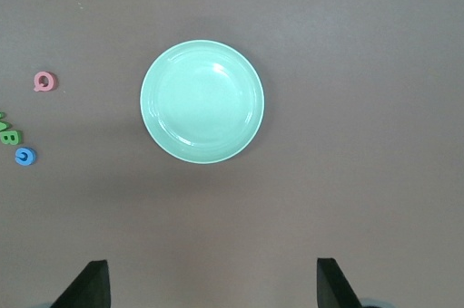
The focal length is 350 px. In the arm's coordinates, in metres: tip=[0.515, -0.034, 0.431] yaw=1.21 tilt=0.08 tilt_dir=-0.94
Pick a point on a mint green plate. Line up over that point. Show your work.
Mint green plate: at (202, 97)
Spot straight below the gripper: (238, 126)
Error right in the picture ≈ -0.059 m
Error up in the picture ≈ 0.048 m
Picture right, in the arm's axes = (cos(yaw), sin(yaw)) = (cos(1.21), sin(1.21)) = (0.353, 0.936)
Picture up, in the arm's axes = (-sin(yaw), cos(yaw)) = (-0.936, 0.353)
Move = error right · picture right + error up · picture up = -0.059 · (0.353, 0.936) + 0.048 · (-0.936, 0.353) = (-0.066, -0.038) m
Goal = tip + move = (0.515, -0.034) + (-0.066, -0.038) = (0.449, -0.072) m
Length of the move = √((-0.066)² + (-0.038)²) = 0.076 m
Lined up before the move (within 0.02 m)? 0.076 ≥ 0.02, so no
